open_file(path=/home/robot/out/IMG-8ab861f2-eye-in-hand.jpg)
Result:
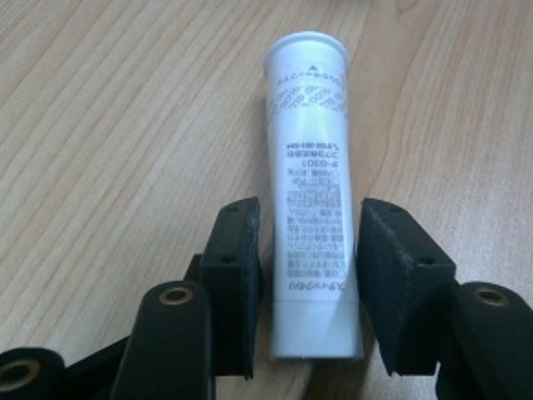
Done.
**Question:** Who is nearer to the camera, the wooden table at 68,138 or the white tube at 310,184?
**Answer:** the white tube

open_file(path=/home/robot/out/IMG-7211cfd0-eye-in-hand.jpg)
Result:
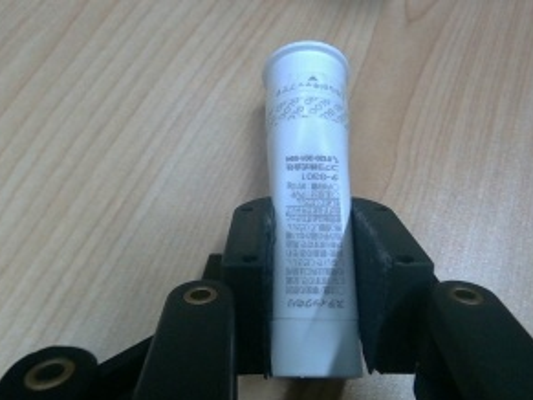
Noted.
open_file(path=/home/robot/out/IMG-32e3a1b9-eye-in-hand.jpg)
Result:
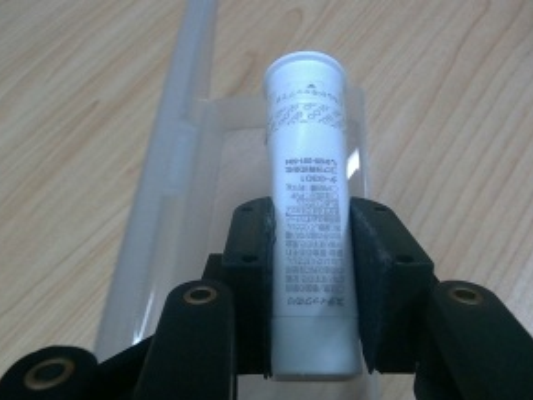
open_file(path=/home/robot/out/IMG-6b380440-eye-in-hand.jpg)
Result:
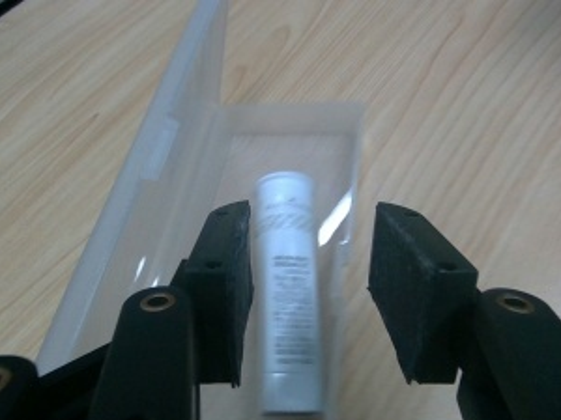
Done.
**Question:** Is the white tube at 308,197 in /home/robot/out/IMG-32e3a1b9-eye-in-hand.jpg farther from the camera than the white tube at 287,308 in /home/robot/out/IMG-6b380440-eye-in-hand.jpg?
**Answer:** no

